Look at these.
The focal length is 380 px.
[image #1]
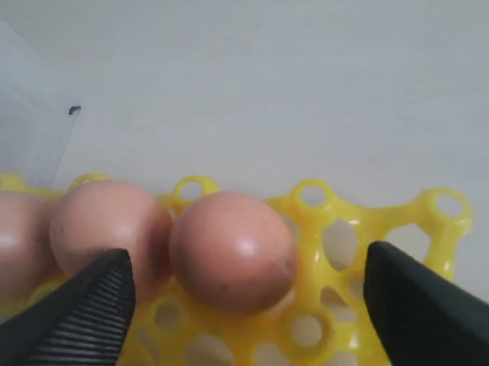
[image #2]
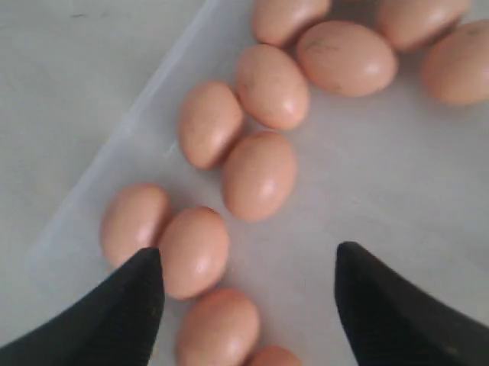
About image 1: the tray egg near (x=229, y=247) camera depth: 5 inches
